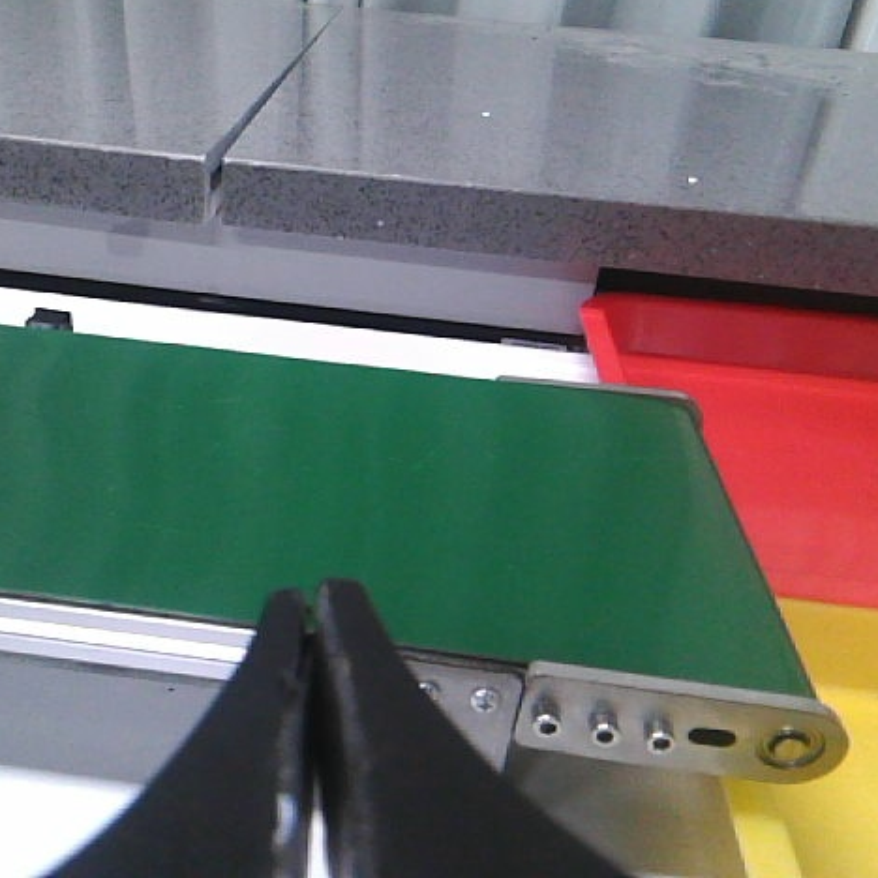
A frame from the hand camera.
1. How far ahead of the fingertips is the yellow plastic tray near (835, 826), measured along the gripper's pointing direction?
around 4.8 inches
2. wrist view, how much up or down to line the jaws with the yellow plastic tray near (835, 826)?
down by 5.8 inches
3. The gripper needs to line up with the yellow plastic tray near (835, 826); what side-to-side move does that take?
right by 6.2 inches
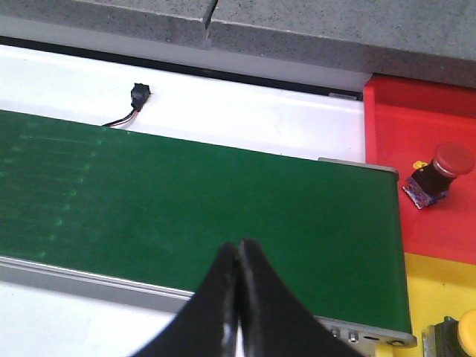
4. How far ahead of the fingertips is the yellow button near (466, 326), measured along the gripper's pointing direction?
around 4.6 inches
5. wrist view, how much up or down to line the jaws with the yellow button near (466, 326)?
down by 5.2 inches
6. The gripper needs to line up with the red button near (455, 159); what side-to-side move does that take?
right by 8.3 inches
